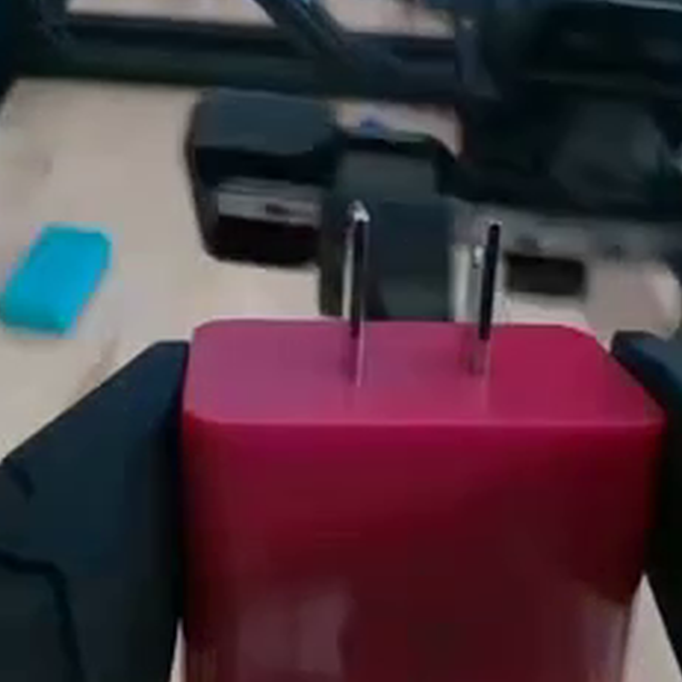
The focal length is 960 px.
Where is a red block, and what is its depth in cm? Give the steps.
Position in the image: (420, 500)
Edges: (187, 531), (645, 531)
Size in pixels = 645 − 187 = 458 px
True size ≈ 4.1 cm
Depth = focal length × true size / size in pixels = 960 × 4.1 / 458 = 8.6 cm
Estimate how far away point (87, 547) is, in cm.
6.6
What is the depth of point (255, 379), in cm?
9.0
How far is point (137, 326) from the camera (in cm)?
45.6
